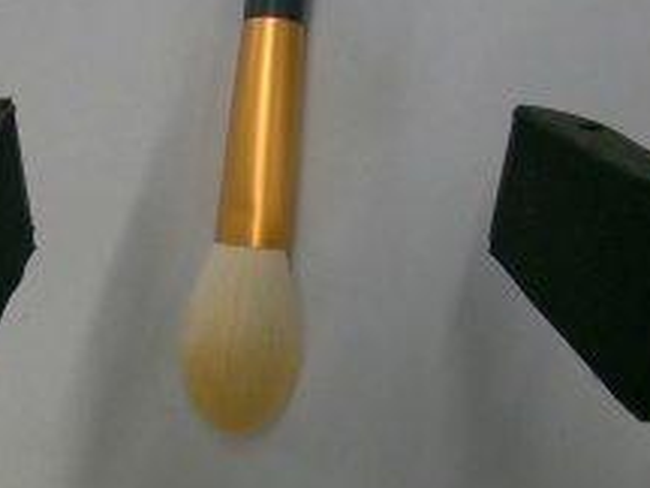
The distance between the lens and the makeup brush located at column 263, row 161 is 13.0 cm.
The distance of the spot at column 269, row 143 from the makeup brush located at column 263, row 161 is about 0.4 cm.
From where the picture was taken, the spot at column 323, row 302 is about 14.2 cm away.
